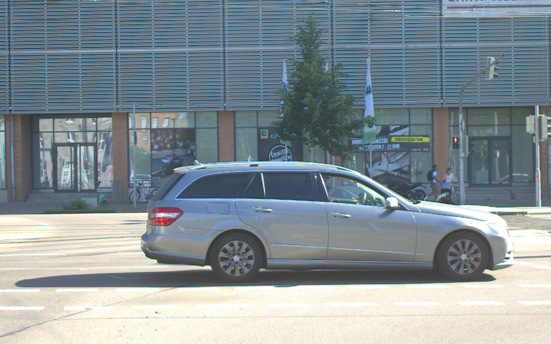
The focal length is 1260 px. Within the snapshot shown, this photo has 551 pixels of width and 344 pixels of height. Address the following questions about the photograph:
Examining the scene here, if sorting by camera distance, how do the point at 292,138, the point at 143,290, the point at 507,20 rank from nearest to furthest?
the point at 143,290 → the point at 292,138 → the point at 507,20

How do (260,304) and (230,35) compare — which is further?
(230,35)

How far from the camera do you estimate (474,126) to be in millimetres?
54399

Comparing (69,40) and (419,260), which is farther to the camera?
(69,40)

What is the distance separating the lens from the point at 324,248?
15679mm

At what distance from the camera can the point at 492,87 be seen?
62137mm

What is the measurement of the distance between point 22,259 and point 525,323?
9739 millimetres

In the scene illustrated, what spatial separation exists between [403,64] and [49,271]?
152ft

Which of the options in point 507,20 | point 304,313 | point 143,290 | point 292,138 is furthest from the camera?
point 507,20

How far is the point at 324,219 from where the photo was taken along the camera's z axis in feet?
51.5

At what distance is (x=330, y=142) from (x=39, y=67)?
17.0 metres

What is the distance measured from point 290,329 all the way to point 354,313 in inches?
53.0

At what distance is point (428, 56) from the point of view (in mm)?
62300

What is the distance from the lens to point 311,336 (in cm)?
1120

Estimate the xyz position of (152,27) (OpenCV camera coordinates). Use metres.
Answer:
(-6.10, -7.18, 62.99)

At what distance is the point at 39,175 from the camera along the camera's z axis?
64.8 m

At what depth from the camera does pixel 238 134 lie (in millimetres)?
63235

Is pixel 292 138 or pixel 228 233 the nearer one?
pixel 228 233

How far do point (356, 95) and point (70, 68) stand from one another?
17231mm

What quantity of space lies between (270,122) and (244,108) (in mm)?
1466

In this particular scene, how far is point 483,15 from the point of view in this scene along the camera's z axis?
6210cm

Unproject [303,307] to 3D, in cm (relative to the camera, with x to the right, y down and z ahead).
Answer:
(30, 143, 1334)

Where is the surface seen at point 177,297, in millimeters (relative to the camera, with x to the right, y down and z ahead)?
(-1106, 1407, 14164)
